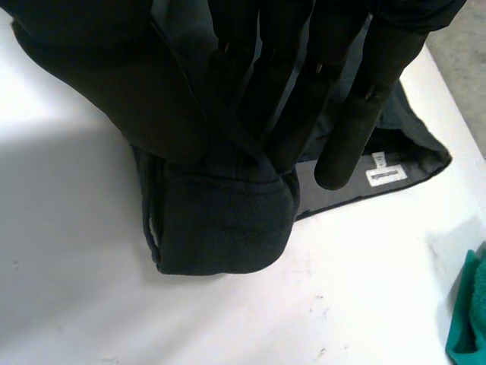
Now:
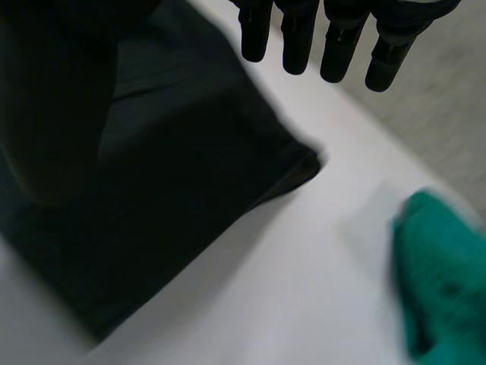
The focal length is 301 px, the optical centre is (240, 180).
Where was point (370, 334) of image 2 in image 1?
[435, 321]
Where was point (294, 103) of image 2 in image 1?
[427, 117]
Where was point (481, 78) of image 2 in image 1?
out of view
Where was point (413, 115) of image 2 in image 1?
out of view
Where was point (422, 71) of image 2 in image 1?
out of view
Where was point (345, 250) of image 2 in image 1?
[434, 255]
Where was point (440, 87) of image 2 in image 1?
out of view
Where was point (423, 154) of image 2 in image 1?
out of view
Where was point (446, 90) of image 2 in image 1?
out of view
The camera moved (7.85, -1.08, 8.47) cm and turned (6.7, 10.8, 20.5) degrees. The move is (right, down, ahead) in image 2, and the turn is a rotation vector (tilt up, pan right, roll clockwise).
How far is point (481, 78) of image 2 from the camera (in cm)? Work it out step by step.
Match in image 1: out of view, so can't triangulate
Estimated depth ≈ 48.1 cm
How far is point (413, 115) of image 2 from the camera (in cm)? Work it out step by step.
Match in image 1: out of view, so can't triangulate
Estimated depth ≈ 54.7 cm
